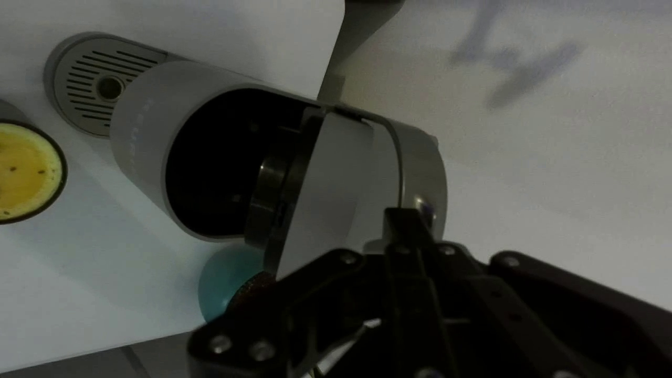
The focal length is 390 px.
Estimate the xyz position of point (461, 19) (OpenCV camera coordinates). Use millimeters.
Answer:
(250, -343, 770)

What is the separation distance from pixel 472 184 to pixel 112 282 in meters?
0.63

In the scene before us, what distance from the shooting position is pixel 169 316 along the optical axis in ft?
2.02

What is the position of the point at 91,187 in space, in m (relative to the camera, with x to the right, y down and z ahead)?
(-0.290, -0.004, 0.457)

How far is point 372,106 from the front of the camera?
2.983 feet

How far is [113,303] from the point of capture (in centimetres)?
53.9

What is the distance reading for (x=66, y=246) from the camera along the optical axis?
0.46 metres

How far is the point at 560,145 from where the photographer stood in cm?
65.7

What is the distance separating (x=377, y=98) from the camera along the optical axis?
90.0 centimetres

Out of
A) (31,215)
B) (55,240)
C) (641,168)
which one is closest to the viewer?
(31,215)

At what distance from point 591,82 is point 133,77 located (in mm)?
673

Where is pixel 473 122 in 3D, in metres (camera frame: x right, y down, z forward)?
(0.269, -0.135, 0.755)

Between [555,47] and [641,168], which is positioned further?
[555,47]

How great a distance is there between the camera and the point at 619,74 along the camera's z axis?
60.4 centimetres

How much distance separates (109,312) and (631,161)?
0.81 meters

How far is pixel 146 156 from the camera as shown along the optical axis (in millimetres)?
236

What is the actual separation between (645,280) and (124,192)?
2.475 feet

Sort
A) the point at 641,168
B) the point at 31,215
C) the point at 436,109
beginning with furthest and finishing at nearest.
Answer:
the point at 436,109, the point at 641,168, the point at 31,215

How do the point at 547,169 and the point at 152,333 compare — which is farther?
the point at 547,169

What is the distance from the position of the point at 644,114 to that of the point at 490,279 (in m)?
0.66

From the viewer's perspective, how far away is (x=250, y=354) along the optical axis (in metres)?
0.08

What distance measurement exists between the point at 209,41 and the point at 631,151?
2.093ft
